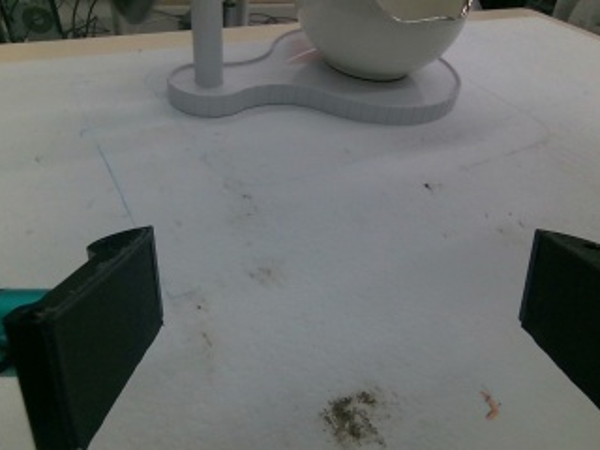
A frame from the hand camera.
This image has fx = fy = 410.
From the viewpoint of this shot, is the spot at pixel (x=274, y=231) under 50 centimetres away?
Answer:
Yes
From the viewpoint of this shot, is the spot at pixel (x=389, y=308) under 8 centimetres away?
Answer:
No
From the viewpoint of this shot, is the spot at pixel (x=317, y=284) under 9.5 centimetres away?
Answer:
No
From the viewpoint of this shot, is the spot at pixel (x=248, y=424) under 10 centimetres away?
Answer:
No
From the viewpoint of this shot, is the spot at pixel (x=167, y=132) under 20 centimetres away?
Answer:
No
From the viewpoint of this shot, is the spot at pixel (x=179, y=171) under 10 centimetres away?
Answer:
No
